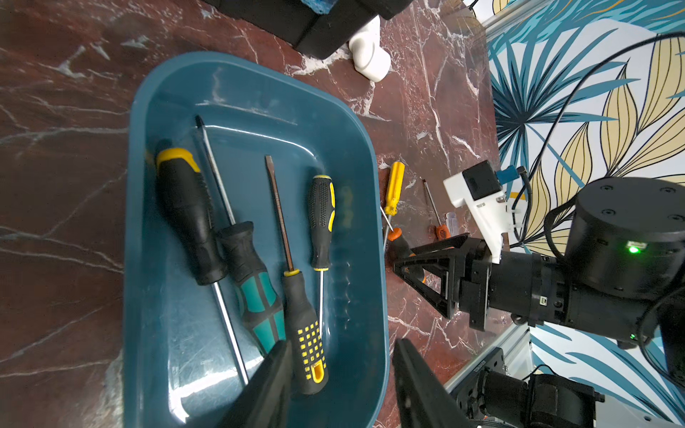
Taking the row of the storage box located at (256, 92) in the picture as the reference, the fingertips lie below it.
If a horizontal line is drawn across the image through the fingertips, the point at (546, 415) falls below it.
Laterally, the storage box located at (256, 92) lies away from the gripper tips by 6cm left.
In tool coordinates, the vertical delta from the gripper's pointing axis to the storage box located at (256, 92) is 8cm up.
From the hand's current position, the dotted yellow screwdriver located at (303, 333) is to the left.
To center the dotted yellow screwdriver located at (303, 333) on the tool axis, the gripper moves 3cm left and 8cm down.
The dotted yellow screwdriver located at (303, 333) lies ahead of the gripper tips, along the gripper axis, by 7cm.
